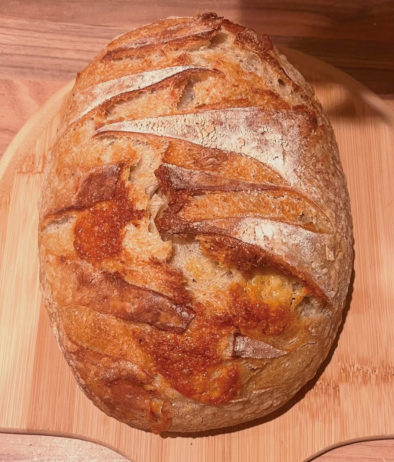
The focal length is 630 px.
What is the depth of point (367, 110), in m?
0.470
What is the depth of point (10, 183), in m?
0.462
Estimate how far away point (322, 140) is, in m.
0.395
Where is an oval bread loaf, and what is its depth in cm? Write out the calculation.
Pixel: (194, 226)
Edges: (194, 19), (194, 430)
Size in pixels = 430 − 19 = 411 px
Actual size ≈ 24.0 cm
Distance from the camera = focal length × actual size / size in pixels = 630 × 24.0 / 411 = 36.8 cm
